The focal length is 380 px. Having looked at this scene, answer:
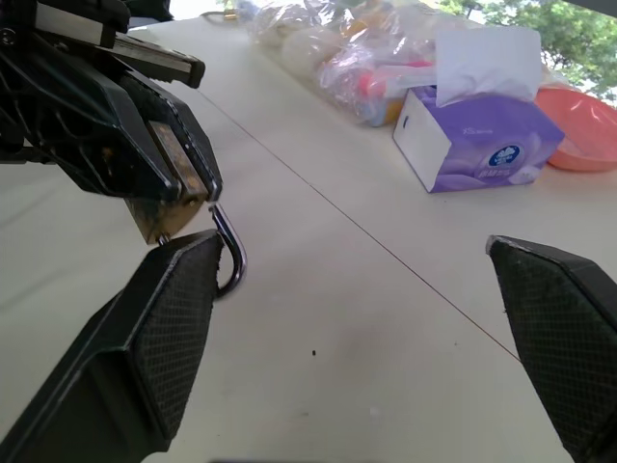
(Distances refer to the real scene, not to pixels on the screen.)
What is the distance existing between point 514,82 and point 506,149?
8.0 centimetres

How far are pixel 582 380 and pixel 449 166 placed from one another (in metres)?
0.32

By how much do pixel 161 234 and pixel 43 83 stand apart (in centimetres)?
4.7

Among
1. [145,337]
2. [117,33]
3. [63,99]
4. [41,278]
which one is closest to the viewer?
[145,337]

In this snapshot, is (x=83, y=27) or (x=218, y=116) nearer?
(x=83, y=27)

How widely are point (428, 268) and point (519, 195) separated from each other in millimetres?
161

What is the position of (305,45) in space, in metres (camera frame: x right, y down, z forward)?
(-0.001, -0.241, 0.497)

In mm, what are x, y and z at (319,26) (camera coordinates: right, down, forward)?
(18, -272, 507)

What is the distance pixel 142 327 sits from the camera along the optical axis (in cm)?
6.0

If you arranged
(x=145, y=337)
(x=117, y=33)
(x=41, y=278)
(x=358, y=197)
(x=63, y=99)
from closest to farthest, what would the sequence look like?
1. (x=145, y=337)
2. (x=63, y=99)
3. (x=117, y=33)
4. (x=41, y=278)
5. (x=358, y=197)

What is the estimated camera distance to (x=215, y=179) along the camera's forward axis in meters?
0.10

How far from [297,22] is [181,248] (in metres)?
0.53

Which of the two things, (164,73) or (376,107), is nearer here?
(164,73)

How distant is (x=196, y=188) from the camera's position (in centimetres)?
9.3

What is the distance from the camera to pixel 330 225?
0.34 m

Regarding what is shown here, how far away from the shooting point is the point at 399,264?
0.31m

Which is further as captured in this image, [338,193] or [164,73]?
[338,193]

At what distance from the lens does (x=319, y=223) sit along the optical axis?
33.5 cm

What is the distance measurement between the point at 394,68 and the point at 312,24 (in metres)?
0.18

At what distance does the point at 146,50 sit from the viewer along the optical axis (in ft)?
0.47

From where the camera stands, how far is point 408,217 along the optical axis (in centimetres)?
35.0

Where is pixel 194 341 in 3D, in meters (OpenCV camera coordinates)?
(-0.023, 0.023, 0.078)

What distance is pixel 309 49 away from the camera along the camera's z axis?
1.615 feet
